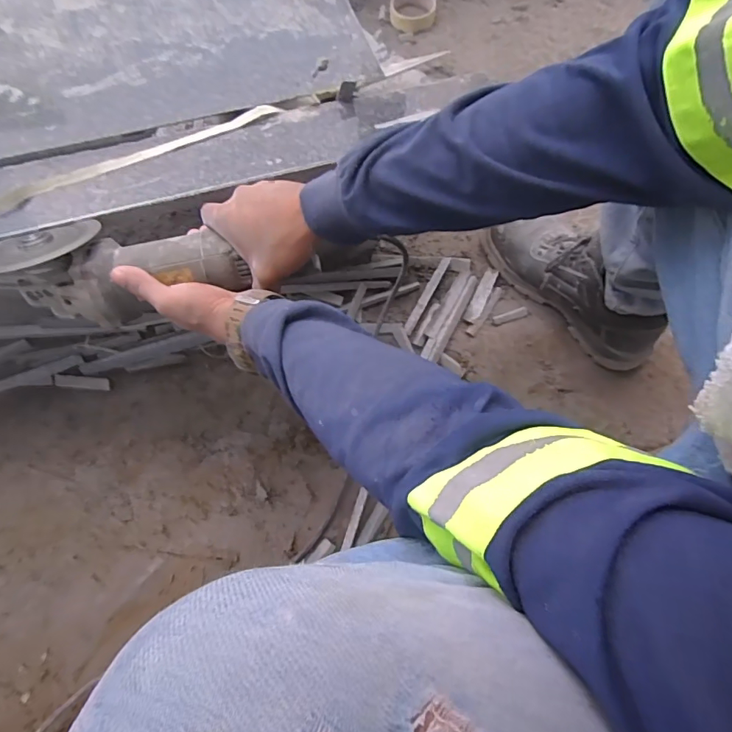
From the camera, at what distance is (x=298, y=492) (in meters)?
0.585

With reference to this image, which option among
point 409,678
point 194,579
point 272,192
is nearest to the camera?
point 409,678

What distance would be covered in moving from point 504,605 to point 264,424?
1.591 ft

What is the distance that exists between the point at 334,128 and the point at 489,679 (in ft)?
1.631

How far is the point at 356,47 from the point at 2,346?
58.9 cm

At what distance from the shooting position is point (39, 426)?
59.9 centimetres

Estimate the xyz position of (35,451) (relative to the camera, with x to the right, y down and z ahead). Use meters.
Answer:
(-0.419, 0.108, 0.589)

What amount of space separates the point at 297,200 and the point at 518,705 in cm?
34.0

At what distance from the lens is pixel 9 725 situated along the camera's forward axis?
49.7 cm

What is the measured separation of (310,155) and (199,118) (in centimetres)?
12.1

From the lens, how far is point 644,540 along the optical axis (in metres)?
0.148

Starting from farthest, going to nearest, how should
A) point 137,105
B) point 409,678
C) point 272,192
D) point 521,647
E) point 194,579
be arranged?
1. point 194,579
2. point 137,105
3. point 272,192
4. point 521,647
5. point 409,678

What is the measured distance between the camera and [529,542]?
0.164m

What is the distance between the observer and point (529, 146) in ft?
0.959

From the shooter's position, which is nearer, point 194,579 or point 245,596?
point 245,596

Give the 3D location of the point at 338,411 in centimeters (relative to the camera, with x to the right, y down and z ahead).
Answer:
(-1.7, 2.8, 28.2)

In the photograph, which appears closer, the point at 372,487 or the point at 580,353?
the point at 372,487

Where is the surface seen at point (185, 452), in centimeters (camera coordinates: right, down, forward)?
(-23.1, 11.1, 59.5)

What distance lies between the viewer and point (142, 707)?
109 millimetres

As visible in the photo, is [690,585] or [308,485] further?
[308,485]

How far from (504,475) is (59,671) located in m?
0.587

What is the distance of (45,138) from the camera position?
1.495 ft

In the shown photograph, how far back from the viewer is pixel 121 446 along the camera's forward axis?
0.597 m
